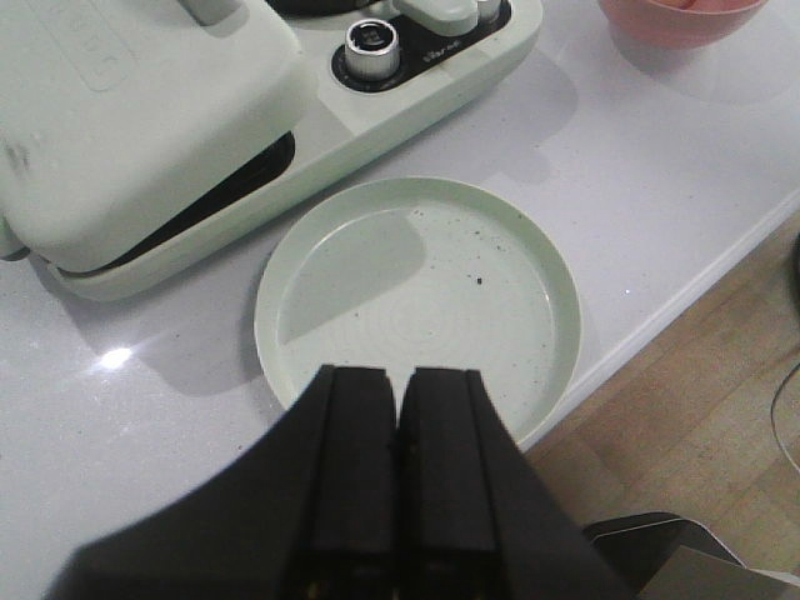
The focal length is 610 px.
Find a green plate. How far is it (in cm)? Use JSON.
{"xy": [406, 274], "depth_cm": 37.7}
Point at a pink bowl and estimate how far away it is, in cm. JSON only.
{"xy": [663, 25], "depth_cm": 43.2}
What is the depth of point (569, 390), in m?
0.347
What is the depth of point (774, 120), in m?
0.450
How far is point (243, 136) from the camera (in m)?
0.301
